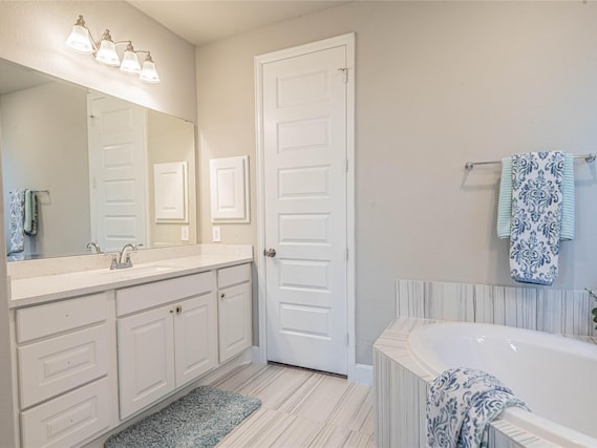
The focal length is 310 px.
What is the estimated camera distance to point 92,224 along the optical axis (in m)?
2.04

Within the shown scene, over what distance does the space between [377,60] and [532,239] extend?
4.92 feet

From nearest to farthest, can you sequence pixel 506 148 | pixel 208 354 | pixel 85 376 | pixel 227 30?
pixel 85 376 < pixel 506 148 < pixel 208 354 < pixel 227 30

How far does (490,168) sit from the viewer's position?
1820mm

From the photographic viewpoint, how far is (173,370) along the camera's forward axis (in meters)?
1.89

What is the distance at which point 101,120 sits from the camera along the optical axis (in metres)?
2.09

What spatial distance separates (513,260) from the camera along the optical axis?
166cm

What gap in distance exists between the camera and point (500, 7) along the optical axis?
1.77 meters

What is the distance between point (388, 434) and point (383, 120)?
6.07ft

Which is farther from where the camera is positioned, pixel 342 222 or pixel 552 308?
pixel 342 222

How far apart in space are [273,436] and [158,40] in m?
2.89

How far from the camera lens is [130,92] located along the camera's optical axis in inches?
89.6

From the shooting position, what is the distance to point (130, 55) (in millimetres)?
2144

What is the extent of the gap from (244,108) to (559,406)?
2.75 m

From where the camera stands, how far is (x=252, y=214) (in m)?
2.61

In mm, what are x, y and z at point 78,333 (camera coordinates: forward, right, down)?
(1436, -994, 494)

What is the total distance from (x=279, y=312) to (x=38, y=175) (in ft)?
5.88

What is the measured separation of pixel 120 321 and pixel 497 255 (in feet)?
7.04

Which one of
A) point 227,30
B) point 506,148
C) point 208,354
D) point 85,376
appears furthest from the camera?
point 227,30

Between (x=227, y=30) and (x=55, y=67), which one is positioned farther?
(x=227, y=30)

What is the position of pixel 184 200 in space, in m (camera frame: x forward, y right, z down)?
(2.69, -0.98, -0.20)

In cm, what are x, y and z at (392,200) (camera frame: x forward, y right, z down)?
(210, 65, -16)

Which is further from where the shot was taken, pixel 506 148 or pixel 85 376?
pixel 506 148
